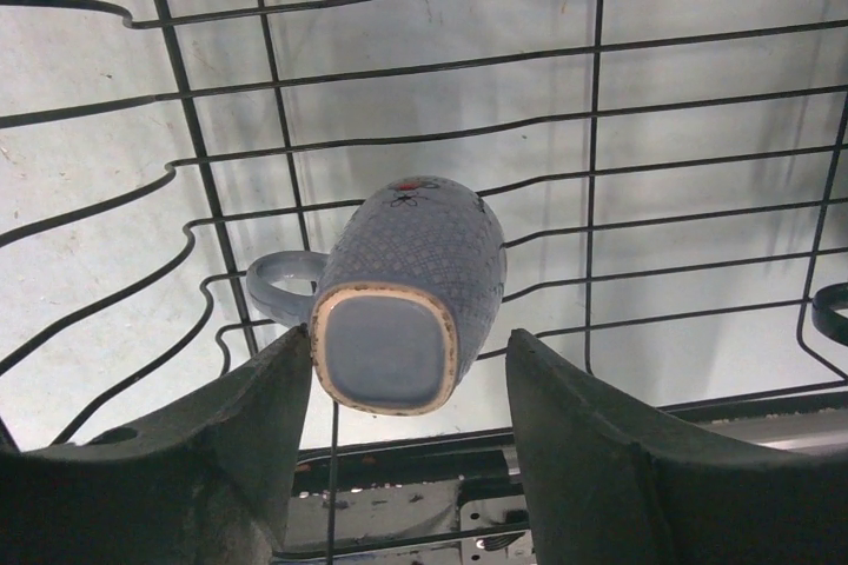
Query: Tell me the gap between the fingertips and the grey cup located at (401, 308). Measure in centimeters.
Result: 2.0 cm, roughly.
